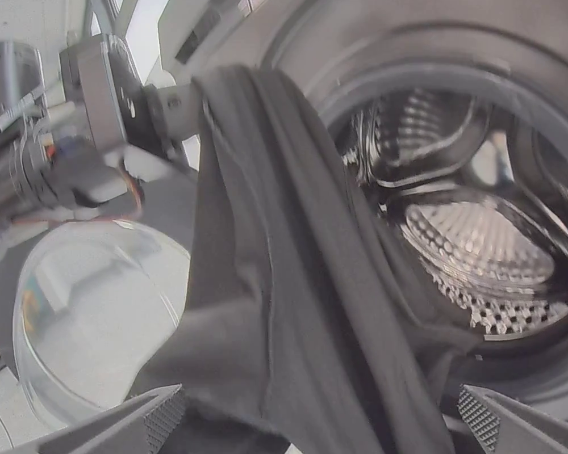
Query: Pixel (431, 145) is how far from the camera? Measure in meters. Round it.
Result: Approx. 0.45 meters.
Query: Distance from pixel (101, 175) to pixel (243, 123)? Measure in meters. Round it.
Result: Approx. 0.08 meters.
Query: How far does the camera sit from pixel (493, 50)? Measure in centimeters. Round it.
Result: Approx. 13 centimeters.
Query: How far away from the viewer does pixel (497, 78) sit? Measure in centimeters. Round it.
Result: Approx. 13 centimeters.
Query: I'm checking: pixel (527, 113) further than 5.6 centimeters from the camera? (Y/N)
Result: Y.
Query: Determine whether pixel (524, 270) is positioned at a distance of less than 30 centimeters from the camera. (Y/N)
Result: N.
